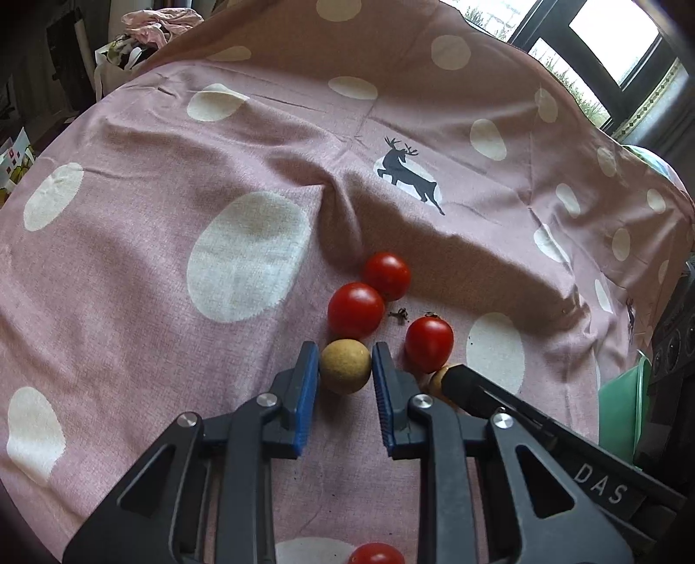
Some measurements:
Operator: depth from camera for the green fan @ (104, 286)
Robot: This image doesn't seem to have a green fan in it.
